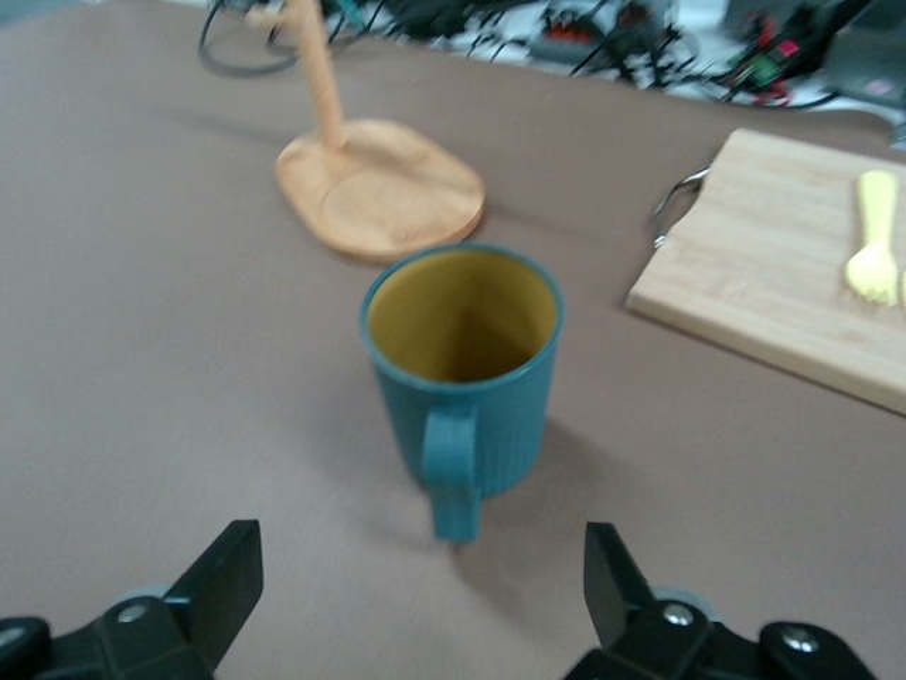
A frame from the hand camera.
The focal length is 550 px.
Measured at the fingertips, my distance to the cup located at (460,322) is one hundred thirty-seven millimetres.
